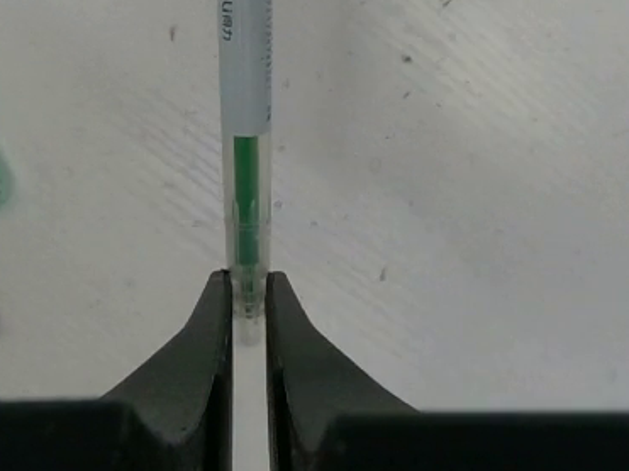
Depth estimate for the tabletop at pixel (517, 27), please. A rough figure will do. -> Roughly 20 cm.
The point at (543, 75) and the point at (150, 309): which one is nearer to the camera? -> The point at (543, 75) is closest.
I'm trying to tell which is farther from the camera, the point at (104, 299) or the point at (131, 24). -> My answer is the point at (104, 299).
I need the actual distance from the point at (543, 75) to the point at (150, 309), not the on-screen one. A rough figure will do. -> approx 16 cm
